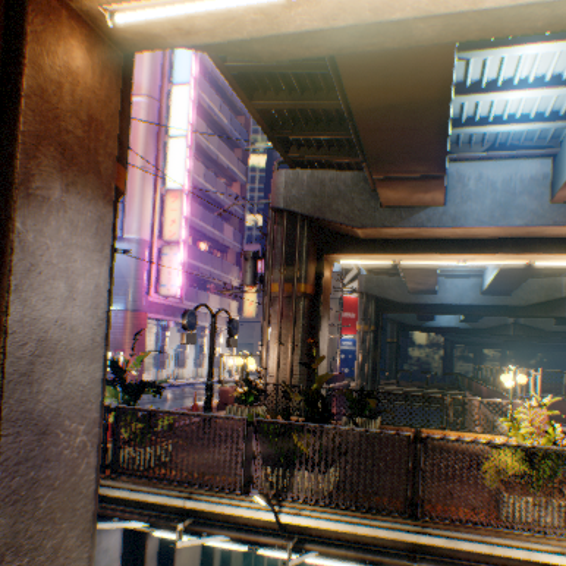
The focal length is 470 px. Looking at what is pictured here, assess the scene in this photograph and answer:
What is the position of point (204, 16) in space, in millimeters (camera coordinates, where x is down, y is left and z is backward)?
(-3081, 899, -6055)

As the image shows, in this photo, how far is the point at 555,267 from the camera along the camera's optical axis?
31.3 m

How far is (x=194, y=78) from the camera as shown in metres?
33.2

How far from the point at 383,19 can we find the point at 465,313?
34711 mm

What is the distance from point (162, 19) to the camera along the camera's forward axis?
243 inches

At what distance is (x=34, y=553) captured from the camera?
16.7 ft

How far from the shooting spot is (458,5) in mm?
5483

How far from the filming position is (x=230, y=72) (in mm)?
12516

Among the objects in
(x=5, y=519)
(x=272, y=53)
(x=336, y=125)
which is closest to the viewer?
(x=5, y=519)

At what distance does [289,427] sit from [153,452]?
2.77m

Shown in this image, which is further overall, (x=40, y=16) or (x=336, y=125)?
(x=336, y=125)

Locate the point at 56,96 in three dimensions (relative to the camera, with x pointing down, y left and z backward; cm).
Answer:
(-205, 253, -575)

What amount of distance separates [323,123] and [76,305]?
1127cm

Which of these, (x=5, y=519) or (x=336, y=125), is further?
(x=336, y=125)

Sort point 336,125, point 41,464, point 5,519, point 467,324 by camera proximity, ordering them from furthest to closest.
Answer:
point 467,324, point 336,125, point 41,464, point 5,519

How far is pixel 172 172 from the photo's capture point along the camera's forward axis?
106ft

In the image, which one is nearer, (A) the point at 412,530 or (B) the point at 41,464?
(B) the point at 41,464

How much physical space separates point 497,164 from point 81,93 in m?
13.8

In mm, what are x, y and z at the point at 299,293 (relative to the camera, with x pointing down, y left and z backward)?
(505, -684, -17829)

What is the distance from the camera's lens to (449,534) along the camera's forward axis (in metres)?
6.08

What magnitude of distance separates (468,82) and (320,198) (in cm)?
668

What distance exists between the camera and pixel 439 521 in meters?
6.23

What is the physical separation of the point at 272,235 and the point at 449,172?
6.96 metres
